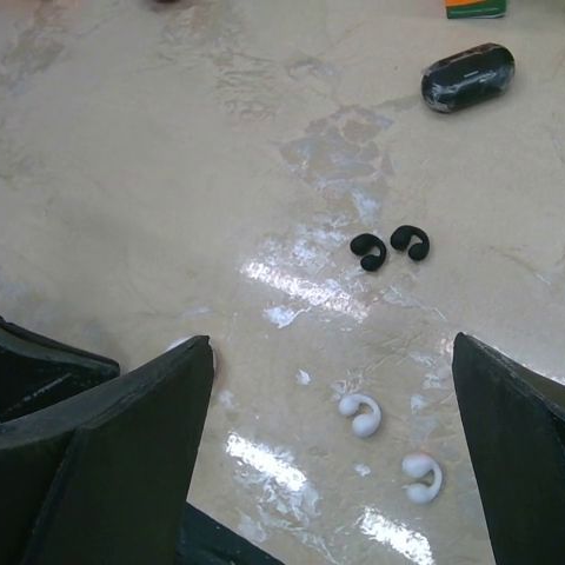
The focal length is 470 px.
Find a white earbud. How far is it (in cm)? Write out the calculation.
Pixel: (366, 423)
Edges: (349, 395), (373, 431)
Size in pixels = sqrt((373 - 349)^2 + (431 - 395)^2) = 43 px
Physical size: about 2.7 cm
Depth = focal length * physical size / size in pixels = 470 * 2.7 / 43 = 29.5 cm
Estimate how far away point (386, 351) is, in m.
0.30
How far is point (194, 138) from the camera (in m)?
0.40
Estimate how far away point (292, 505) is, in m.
0.29
